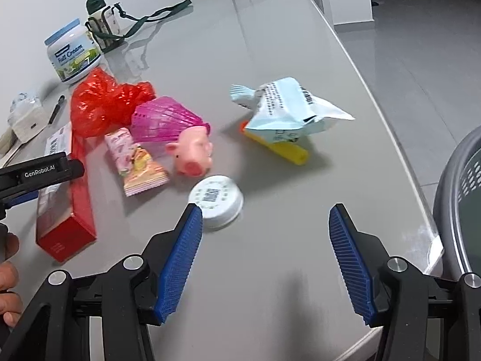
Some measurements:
Operator: To switch this shot from landscape to portrait, suppose you rotate it a quarter turn to the left, counterclockwise. Would the pink toy pig then sit below or above the yellow foam dart?
Robot: below
Operator: The arm must reach the pink toy pig, starting from the yellow foam dart; which direction across the image is that, right or left?
Robot: left
